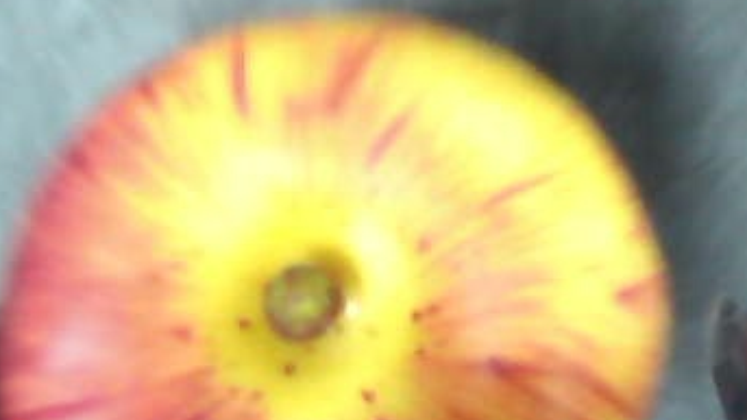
how far the apple at <329, 316> from gripper fingers
4.2 centimeters.

